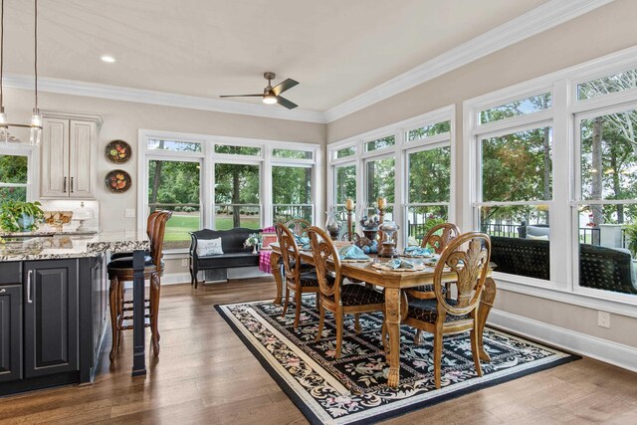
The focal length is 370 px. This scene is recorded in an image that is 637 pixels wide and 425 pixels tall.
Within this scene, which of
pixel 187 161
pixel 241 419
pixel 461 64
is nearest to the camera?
pixel 241 419

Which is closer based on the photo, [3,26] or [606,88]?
[606,88]

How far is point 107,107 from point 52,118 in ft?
2.61

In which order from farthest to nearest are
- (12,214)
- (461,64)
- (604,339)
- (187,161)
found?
(187,161) > (461,64) > (12,214) > (604,339)

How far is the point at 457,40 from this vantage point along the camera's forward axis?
3.97 metres

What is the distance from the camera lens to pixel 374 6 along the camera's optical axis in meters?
3.30

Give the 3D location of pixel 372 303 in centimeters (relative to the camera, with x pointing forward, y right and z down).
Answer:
(298, 44, 74)

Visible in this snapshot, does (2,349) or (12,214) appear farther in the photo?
(12,214)

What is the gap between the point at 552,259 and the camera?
11.0ft

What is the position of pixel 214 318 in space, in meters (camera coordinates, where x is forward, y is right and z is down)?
(4.05, -1.15, 1.18)

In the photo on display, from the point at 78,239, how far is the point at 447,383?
340cm

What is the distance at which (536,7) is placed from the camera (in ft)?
10.8

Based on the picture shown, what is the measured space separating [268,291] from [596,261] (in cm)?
397

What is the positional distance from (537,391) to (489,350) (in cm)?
67

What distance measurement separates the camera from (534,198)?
11.8ft

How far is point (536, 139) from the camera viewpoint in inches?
140

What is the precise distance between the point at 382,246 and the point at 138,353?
6.89ft

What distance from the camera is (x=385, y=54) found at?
435 centimetres

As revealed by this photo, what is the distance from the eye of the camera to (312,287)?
3.72m

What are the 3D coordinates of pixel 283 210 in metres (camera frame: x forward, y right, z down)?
(6.98, -0.67, -0.04)

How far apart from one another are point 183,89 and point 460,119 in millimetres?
4038

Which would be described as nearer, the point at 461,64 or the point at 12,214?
the point at 12,214

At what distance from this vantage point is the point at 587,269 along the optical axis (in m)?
3.14
